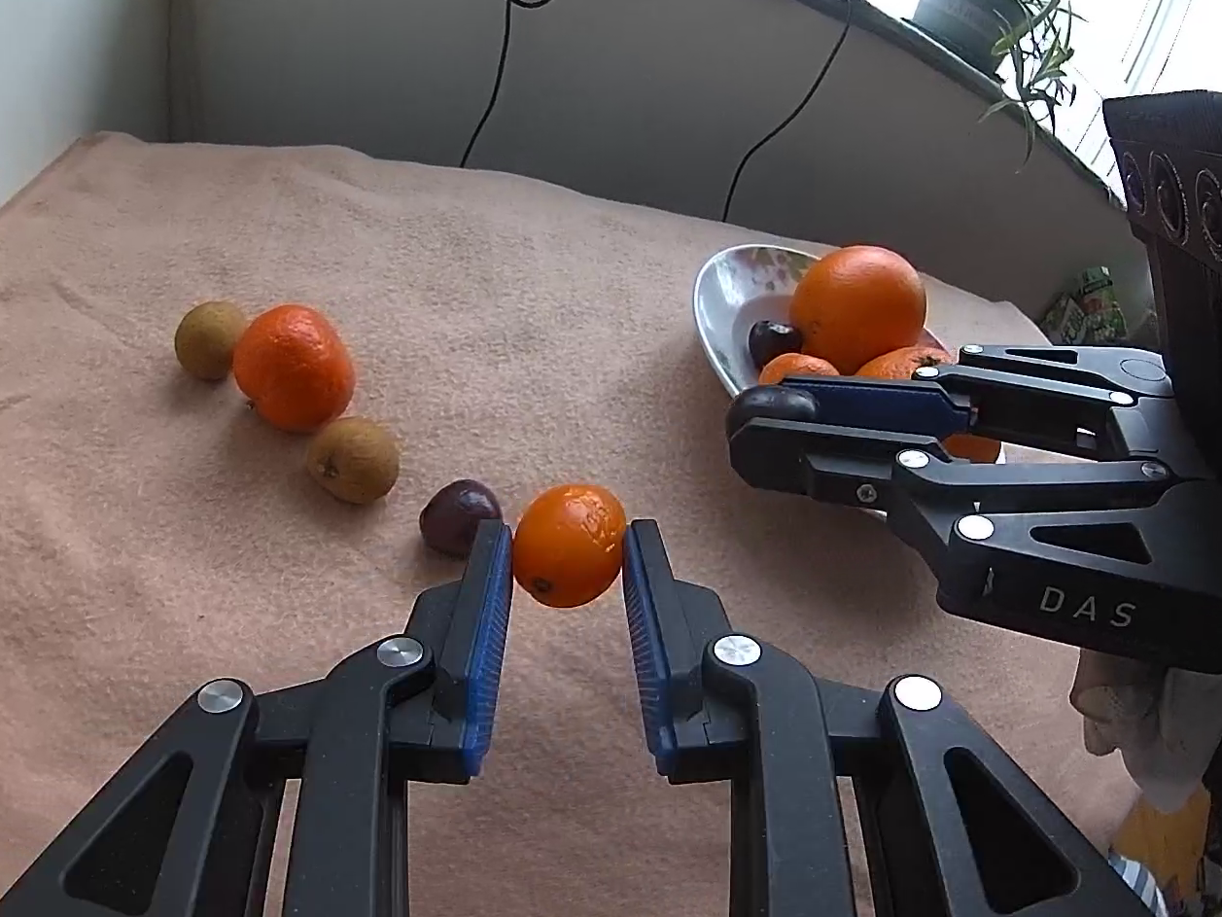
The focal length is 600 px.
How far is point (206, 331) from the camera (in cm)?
17.2
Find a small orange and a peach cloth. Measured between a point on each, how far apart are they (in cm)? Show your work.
Small orange: pixel (566, 560), depth: about 11.4 cm
Peach cloth: pixel (144, 511), depth: about 14.2 cm
Offset across the image: about 12.5 cm
Depth offset = 14.2 - 11.4 = 2.8 cm
Distance = sqrt(offset across the image^2 + depth offset^2) = sqrt(12.5^2 + 2.8^2) = 12.8 cm
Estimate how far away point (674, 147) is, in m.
0.476
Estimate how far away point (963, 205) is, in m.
0.573
